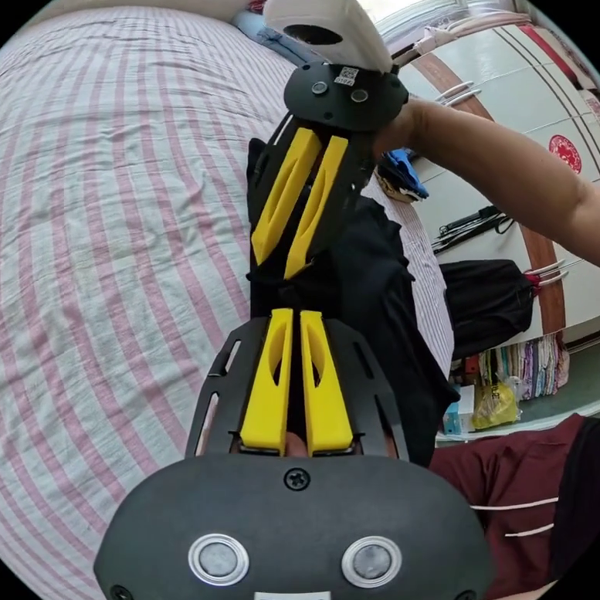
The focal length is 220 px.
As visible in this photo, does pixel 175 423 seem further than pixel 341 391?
Yes

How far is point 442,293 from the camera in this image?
0.92 m

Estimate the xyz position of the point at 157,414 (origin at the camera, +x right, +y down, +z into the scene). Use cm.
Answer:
(-12.0, 9.5, 14.3)

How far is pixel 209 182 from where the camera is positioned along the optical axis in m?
0.24

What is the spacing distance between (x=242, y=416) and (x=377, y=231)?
0.57 m

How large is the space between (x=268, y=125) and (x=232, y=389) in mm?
497

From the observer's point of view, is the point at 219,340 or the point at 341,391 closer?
the point at 341,391

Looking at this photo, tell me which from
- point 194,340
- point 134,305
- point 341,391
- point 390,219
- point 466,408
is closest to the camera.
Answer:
point 341,391

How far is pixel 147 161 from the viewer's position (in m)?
0.19

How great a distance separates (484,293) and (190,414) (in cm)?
195.7

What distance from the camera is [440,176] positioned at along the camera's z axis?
1.42 meters

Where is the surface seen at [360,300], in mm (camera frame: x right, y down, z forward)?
(105, 1, 371)

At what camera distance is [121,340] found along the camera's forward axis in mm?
141

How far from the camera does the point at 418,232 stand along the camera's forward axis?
2.981 feet

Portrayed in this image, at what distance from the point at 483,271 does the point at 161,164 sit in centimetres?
194.1

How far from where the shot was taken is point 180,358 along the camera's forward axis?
0.17 metres

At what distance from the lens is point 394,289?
49.2cm

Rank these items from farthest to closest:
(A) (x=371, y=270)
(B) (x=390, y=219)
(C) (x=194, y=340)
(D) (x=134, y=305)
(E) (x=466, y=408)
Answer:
1. (E) (x=466, y=408)
2. (B) (x=390, y=219)
3. (A) (x=371, y=270)
4. (C) (x=194, y=340)
5. (D) (x=134, y=305)

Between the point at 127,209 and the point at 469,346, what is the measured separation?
6.980ft

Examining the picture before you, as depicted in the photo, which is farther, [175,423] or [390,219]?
[390,219]

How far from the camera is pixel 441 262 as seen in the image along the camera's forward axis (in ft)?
5.42

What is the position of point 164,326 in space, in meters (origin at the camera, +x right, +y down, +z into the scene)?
(-0.121, 0.022, 0.170)

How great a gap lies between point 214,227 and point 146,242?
80mm
